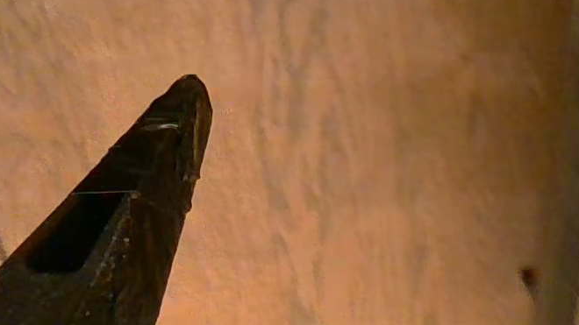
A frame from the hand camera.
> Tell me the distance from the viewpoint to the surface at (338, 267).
roughly 51.9cm
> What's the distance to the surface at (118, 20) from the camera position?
roughly 41.1cm
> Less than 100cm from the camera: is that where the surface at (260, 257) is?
yes
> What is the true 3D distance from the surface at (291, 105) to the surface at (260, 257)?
roughly 14.6cm
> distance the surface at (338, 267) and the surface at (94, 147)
roughly 22.8cm
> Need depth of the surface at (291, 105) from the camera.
roughly 44.3cm
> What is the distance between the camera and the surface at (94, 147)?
roughly 45.6cm
